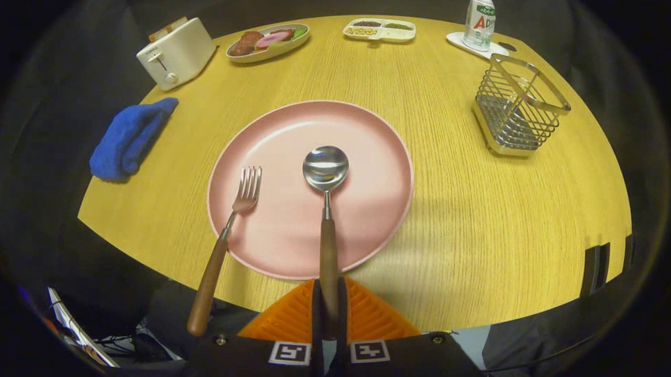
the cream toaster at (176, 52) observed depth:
32 centimetres
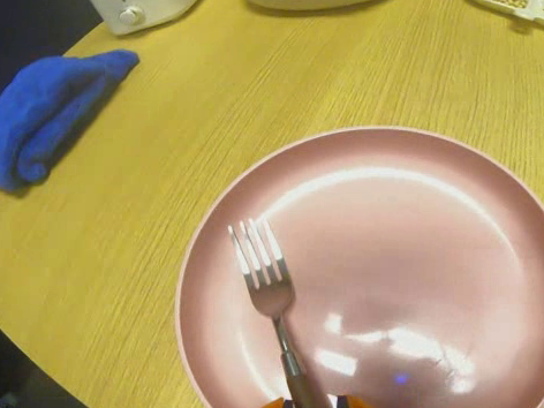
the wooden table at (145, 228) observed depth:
26 centimetres
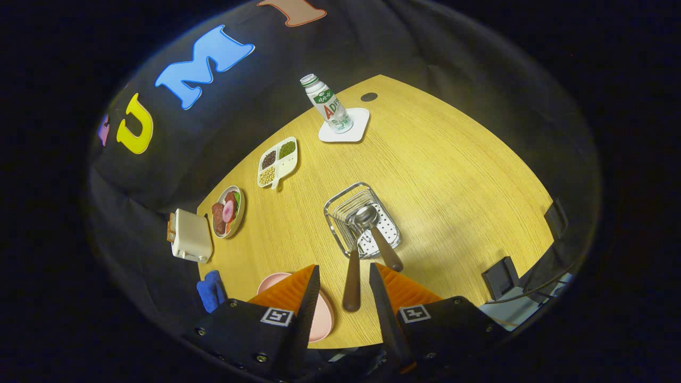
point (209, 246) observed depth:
47 centimetres
